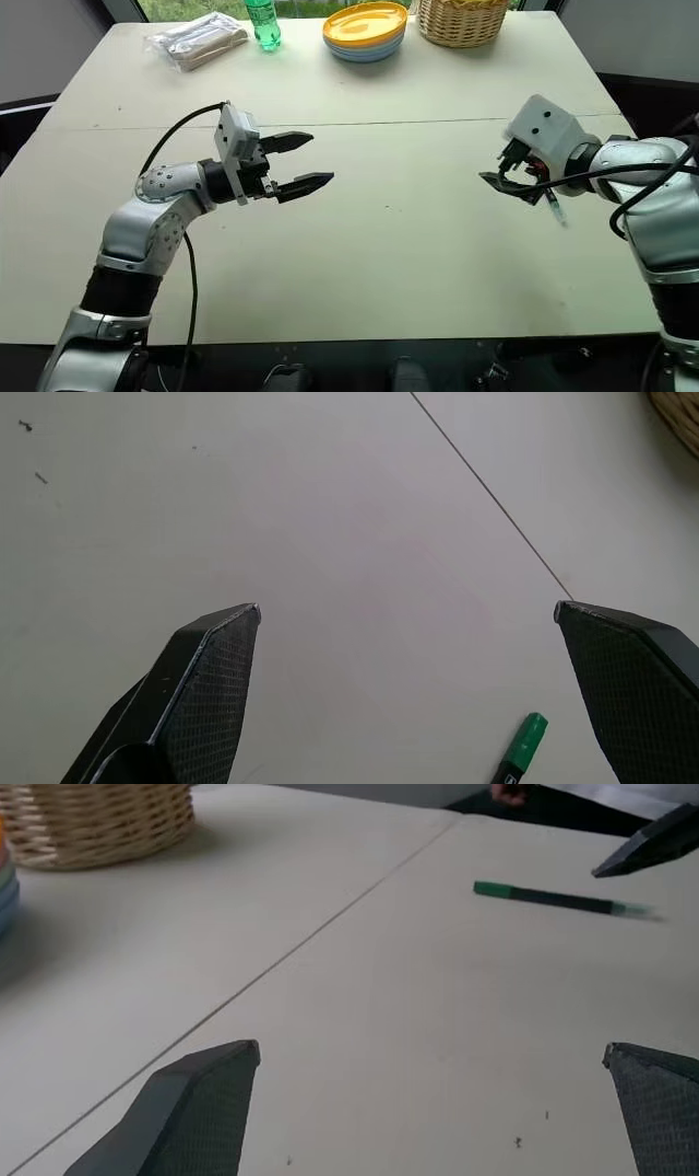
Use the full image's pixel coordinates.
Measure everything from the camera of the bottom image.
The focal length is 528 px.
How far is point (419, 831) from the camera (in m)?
0.553
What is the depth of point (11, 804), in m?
0.403
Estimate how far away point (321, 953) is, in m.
0.347
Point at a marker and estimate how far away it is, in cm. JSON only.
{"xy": [548, 898], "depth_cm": 40.4}
